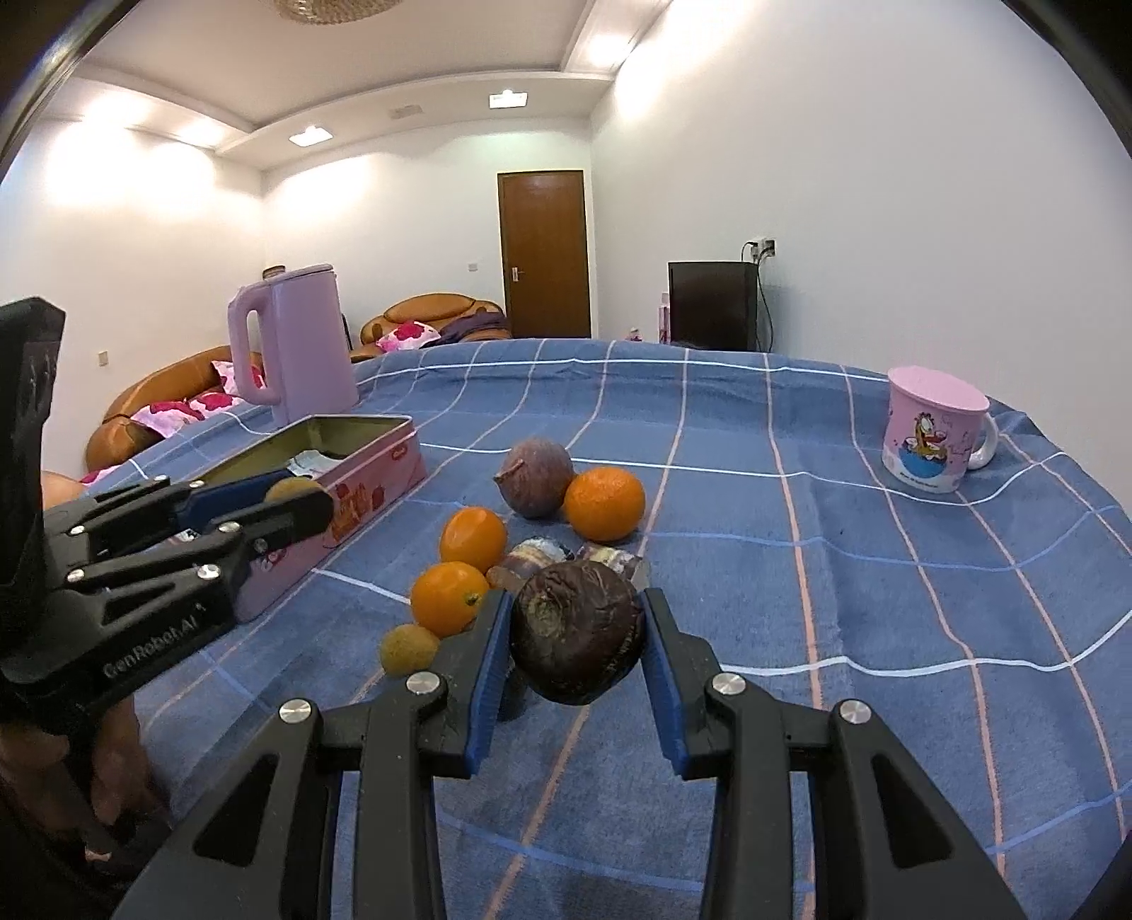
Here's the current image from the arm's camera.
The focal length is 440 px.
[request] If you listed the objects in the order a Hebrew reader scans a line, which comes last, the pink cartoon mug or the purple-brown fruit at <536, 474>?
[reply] the purple-brown fruit
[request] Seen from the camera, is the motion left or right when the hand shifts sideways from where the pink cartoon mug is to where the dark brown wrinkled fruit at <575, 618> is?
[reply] left
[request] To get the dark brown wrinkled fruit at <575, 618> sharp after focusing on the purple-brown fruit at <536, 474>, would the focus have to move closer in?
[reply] yes
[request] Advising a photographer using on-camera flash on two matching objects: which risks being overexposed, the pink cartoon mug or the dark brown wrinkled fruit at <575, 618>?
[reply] the dark brown wrinkled fruit
